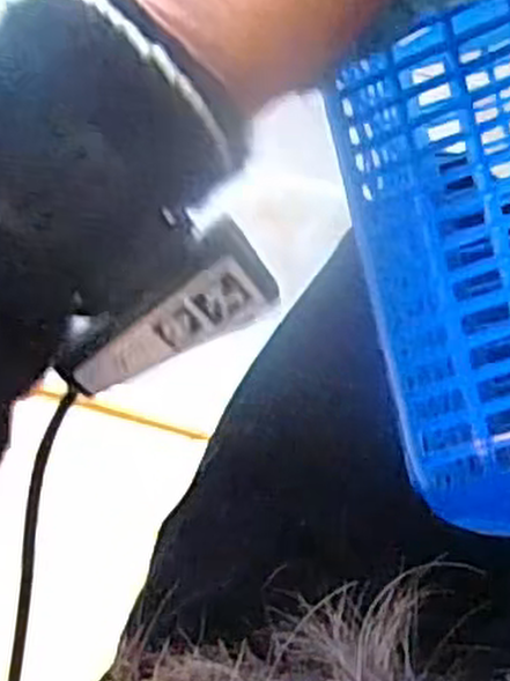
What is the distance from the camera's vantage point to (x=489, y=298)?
0.278 meters

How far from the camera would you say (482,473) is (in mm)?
273

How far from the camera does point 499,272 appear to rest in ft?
0.910

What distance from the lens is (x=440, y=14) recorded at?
30.5 centimetres

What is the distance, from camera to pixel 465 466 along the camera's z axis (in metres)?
0.277

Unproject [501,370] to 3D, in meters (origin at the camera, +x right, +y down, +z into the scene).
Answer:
(0.075, 0.009, 0.273)

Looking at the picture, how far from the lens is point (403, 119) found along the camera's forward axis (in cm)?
30.4

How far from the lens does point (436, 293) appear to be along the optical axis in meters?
0.287

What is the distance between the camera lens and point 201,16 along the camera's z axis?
0.257 meters

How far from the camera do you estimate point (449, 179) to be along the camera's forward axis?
11.43 inches

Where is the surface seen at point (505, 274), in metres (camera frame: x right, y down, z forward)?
(0.077, -0.020, 0.276)

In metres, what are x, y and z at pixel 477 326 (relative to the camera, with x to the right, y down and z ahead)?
(0.069, -0.004, 0.279)
